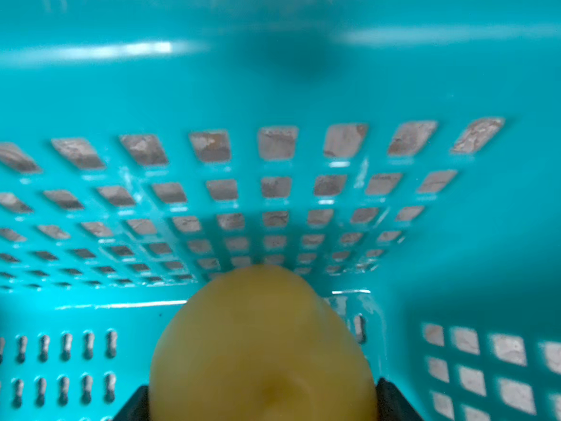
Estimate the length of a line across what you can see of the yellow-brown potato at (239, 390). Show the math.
Actual size ≈ 5.8 cm
Endpoints: (149, 390), (374, 390)
Apparent size = 374 − 149 = 225 px
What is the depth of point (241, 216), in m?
0.07
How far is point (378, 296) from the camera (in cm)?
12.5
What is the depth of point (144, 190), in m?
0.06
